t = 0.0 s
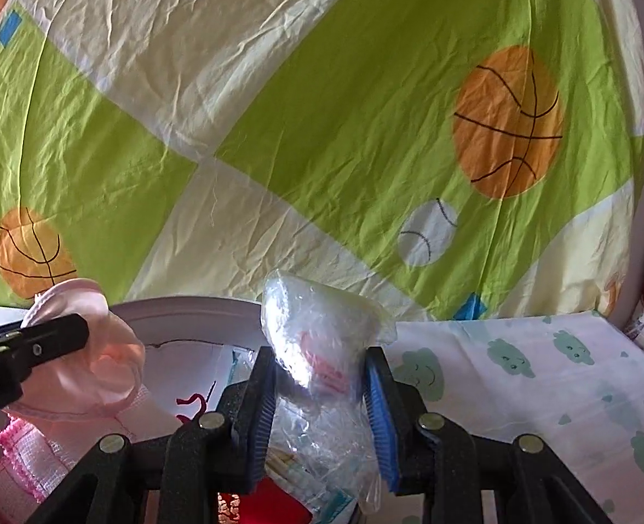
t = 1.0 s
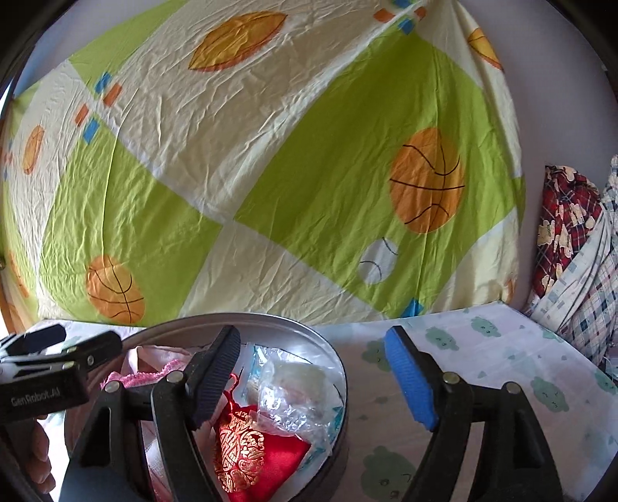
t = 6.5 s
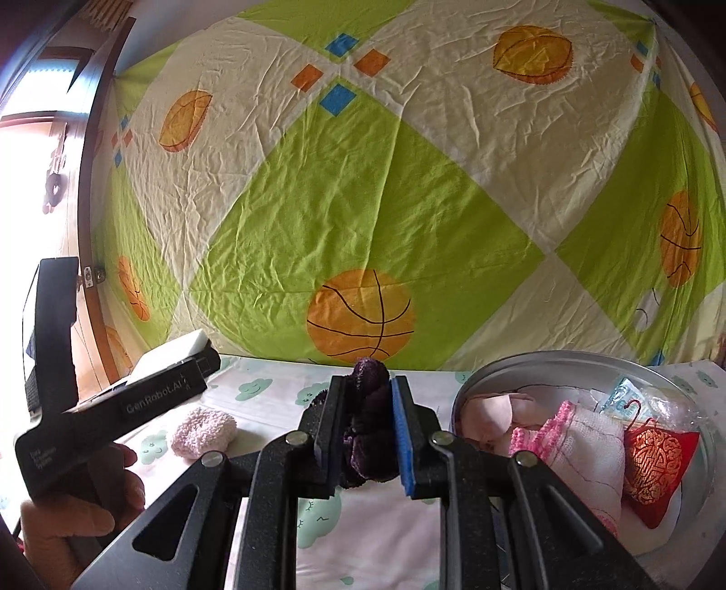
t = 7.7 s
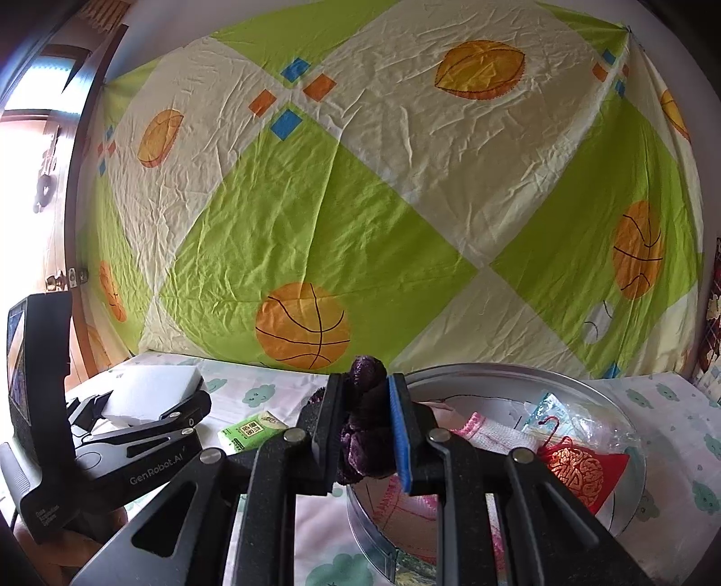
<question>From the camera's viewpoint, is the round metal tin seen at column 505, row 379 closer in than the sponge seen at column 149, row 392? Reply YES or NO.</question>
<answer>NO</answer>
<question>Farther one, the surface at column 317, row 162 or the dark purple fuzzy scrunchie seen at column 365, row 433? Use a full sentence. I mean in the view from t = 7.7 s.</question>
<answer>For the surface at column 317, row 162 versus the dark purple fuzzy scrunchie seen at column 365, row 433, the deeper object is the surface at column 317, row 162.</answer>
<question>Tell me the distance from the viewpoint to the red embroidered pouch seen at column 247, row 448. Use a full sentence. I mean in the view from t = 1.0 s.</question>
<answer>Relative to the camera, the red embroidered pouch seen at column 247, row 448 sits at a depth of 11.1 centimeters.</answer>
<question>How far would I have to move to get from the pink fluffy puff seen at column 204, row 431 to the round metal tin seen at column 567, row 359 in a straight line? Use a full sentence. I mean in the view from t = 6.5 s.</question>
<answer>distance from the pink fluffy puff seen at column 204, row 431 to the round metal tin seen at column 567, row 359 is roughly 41.1 centimeters</answer>
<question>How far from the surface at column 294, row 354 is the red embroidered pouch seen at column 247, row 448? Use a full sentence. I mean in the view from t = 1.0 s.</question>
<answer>The estimated distance from the surface at column 294, row 354 to the red embroidered pouch seen at column 247, row 448 is 16.2 centimeters.</answer>
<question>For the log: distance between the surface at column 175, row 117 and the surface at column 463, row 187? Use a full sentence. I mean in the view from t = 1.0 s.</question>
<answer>The actual distance between the surface at column 175, row 117 and the surface at column 463, row 187 is close to 44.6 centimeters.</answer>
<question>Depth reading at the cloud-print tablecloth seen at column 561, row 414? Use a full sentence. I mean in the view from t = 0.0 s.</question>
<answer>The distance between the lens and the cloud-print tablecloth seen at column 561, row 414 is 20.4 centimeters.</answer>
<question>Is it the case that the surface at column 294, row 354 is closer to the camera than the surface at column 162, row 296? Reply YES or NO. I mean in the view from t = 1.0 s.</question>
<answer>YES</answer>
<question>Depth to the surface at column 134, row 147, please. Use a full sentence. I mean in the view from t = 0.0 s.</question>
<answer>The range from the camera to the surface at column 134, row 147 is 26.3 centimeters.</answer>
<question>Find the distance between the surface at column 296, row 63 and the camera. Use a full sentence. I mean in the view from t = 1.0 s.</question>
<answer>In camera coordinates, the surface at column 296, row 63 has a depth of 24.1 centimeters.</answer>
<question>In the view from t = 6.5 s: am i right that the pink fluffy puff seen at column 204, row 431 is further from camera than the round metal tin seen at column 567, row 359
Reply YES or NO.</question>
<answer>NO</answer>
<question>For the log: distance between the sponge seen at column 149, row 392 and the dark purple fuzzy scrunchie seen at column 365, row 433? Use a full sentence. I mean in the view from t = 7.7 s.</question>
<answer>From the sponge seen at column 149, row 392 to the dark purple fuzzy scrunchie seen at column 365, row 433 it is 17.0 centimeters.</answer>
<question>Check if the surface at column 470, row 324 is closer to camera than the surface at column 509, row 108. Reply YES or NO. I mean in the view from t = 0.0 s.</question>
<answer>NO</answer>
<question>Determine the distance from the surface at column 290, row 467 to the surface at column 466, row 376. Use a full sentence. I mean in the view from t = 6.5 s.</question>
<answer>The direct distance between the surface at column 290, row 467 and the surface at column 466, row 376 works out to 34.0 centimeters.</answer>
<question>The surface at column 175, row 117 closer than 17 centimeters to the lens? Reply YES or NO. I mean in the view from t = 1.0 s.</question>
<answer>NO</answer>
